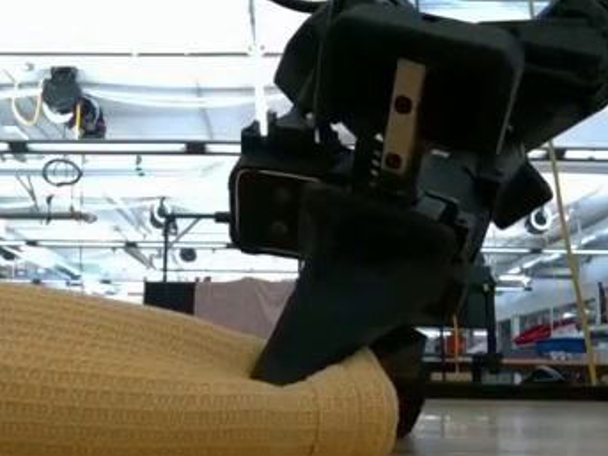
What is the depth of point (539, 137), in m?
0.308
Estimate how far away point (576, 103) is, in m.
0.290
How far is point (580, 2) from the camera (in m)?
0.291
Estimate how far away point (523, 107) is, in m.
0.292
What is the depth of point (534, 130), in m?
0.302
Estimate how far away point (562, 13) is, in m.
0.288
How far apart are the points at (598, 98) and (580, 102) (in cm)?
0.8
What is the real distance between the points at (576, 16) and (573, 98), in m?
0.042
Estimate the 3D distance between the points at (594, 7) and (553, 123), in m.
0.062
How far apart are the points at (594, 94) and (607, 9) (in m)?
0.052
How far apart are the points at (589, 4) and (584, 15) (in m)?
0.007
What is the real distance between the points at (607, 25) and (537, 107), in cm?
5.8
